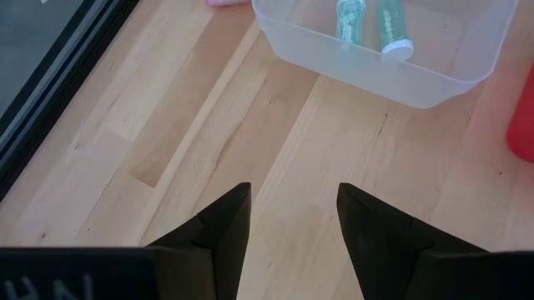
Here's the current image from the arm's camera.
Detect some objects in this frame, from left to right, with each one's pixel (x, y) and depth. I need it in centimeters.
- green glitter tube: [350, 13]; 25.6 cm
- green glitter tube: [396, 43]; 23.5 cm
- clear plastic container: [457, 44]; 25.8 cm

